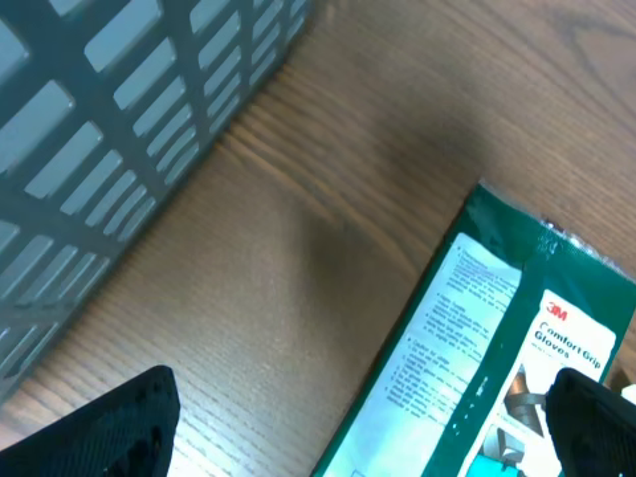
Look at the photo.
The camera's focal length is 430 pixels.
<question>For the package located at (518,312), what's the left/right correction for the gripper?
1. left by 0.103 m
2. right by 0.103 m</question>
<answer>2.</answer>
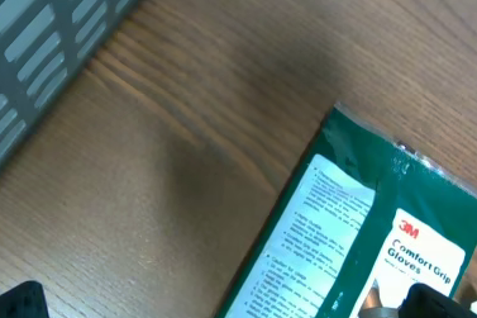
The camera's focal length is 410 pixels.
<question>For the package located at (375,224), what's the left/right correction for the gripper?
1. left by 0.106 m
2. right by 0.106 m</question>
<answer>2.</answer>
